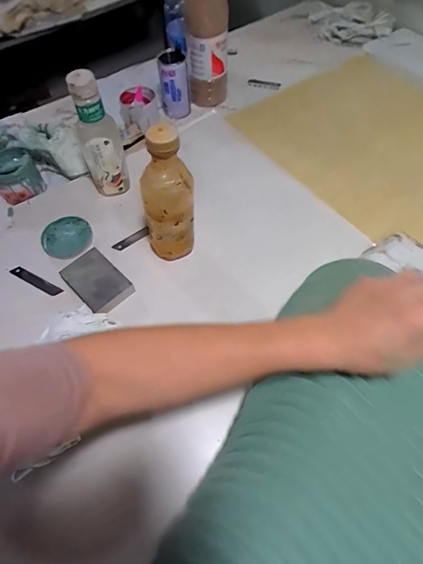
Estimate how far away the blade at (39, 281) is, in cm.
55.0
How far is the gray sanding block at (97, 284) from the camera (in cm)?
52.5
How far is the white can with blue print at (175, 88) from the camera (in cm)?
75.9
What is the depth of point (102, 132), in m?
0.544
